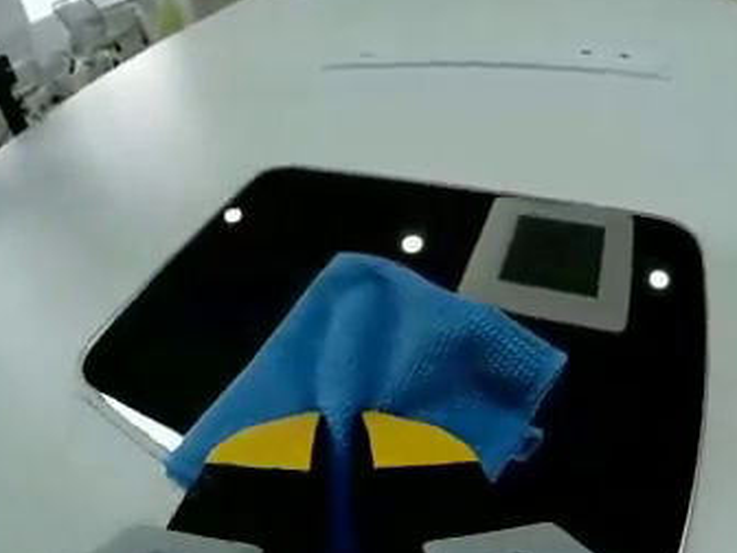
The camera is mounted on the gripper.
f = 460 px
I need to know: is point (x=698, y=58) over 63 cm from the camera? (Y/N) N
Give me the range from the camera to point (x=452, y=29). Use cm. About 40.8 cm
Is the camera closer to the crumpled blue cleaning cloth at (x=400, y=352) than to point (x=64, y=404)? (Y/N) Y
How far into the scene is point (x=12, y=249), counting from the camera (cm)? About 26.7 cm
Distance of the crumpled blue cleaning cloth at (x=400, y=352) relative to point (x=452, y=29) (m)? About 0.395 m
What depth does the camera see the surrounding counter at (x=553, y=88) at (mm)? About 284 mm
